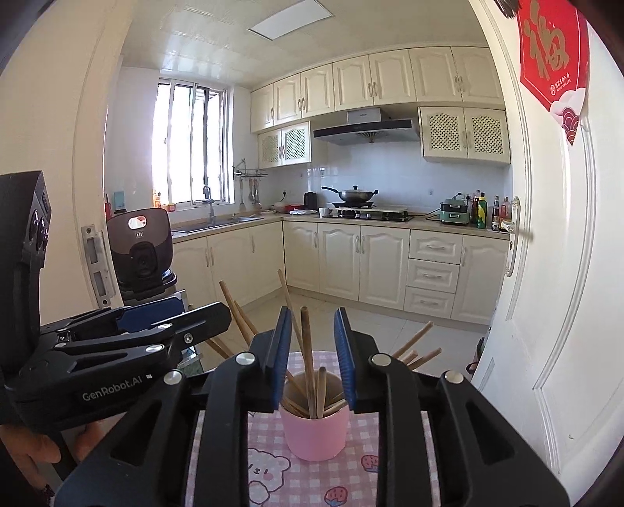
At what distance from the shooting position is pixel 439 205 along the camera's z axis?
1.923 metres

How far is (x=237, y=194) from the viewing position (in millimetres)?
2479

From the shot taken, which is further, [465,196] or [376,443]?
[465,196]

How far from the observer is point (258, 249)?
2.059m

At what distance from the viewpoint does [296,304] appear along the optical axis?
7.139 feet

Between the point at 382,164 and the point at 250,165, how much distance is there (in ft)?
4.732

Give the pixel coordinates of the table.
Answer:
(335,484)

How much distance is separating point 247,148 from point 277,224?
3.416ft

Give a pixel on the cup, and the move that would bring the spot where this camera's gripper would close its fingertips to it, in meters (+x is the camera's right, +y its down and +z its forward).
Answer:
[315,435], offset (0.003, 0.155, 0.073)

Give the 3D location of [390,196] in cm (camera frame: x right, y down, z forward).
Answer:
(74.7, -54.8, 216.8)

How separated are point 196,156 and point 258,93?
1048 millimetres

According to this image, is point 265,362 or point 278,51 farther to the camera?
point 278,51

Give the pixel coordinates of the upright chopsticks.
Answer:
[308, 367]

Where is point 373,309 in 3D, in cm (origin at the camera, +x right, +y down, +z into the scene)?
(51.7, 46.9, 194.9)

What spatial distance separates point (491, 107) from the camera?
1178mm

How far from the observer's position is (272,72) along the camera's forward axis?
1959 millimetres

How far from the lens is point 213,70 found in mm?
1709

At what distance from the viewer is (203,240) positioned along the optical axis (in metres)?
1.596

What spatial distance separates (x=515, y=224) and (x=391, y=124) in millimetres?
1405

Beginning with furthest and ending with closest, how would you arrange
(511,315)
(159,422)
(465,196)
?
(465,196) → (511,315) → (159,422)
